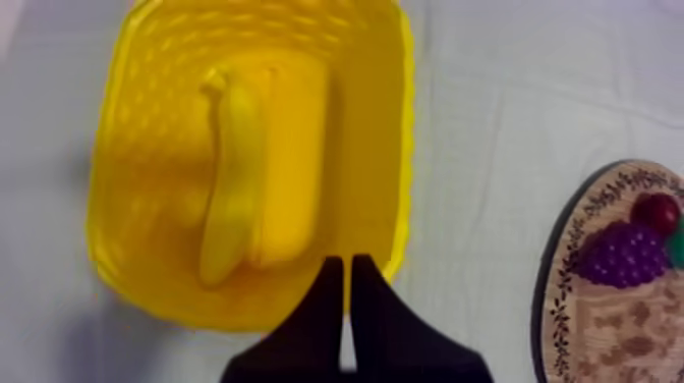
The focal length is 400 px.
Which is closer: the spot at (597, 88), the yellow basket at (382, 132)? the yellow basket at (382, 132)
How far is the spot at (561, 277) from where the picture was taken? 334 millimeters
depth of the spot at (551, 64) 374 millimeters
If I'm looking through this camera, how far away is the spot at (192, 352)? 309 millimeters
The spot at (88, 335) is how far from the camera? 302 millimeters
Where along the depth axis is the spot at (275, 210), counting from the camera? 324 millimeters
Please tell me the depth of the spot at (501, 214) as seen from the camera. 349 millimeters
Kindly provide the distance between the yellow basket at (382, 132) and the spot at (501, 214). 170 millimeters
